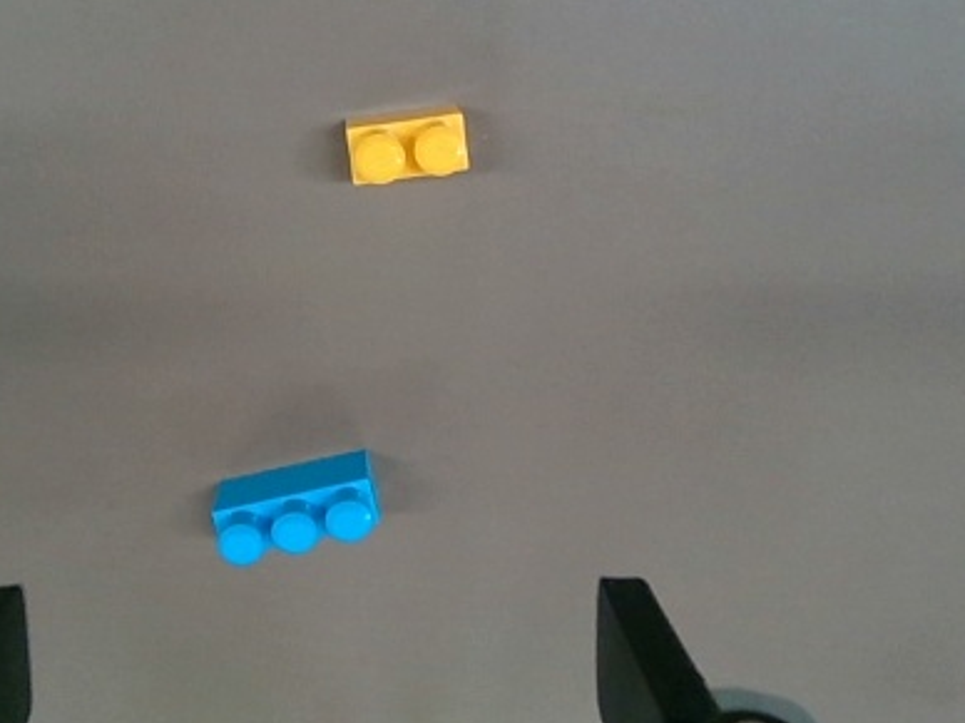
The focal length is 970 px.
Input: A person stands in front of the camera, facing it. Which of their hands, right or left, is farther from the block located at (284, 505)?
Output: Left
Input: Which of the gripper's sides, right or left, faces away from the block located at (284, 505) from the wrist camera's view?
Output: Right
